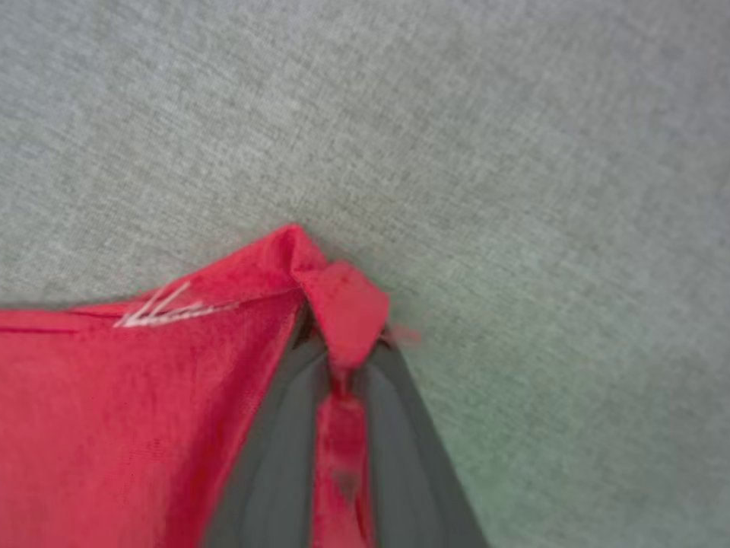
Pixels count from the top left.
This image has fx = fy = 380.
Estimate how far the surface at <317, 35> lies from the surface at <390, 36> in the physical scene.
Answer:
14 mm
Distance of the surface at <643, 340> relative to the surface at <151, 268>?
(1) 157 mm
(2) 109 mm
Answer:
2
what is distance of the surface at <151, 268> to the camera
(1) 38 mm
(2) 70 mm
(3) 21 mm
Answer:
2
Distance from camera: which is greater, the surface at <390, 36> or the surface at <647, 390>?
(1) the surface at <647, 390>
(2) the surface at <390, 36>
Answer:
1
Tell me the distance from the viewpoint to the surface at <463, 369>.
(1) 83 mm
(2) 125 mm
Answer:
1
